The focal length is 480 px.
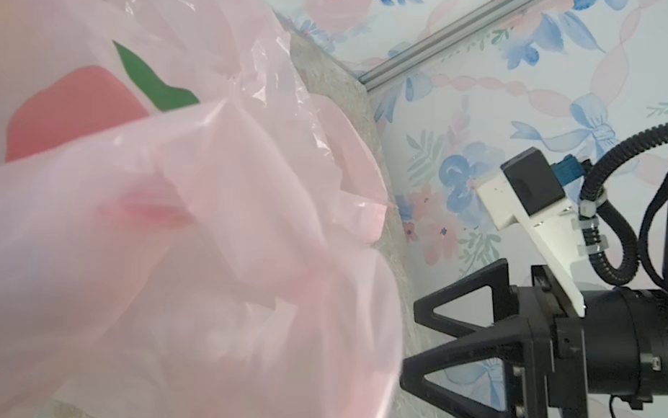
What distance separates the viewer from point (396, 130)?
99.9 cm

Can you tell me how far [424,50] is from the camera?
951mm

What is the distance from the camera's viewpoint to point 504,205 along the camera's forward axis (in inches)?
11.73

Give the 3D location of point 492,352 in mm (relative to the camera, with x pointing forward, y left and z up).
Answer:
(293, -93, -77)

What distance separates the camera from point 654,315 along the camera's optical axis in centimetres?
28.5

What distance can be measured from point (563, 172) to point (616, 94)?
0.611 metres

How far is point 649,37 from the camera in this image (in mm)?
765

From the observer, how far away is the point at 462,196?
0.905 meters

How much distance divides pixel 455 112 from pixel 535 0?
0.244 metres

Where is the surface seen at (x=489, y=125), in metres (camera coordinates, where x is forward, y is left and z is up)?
(0.895, -0.295, 0.151)

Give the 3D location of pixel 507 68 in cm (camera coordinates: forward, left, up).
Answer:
(88.7, -33.1, 25.1)

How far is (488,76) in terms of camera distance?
90.7 centimetres

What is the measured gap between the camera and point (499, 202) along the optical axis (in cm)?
29.9

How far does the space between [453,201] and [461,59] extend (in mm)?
269

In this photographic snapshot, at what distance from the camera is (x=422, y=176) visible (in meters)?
0.955
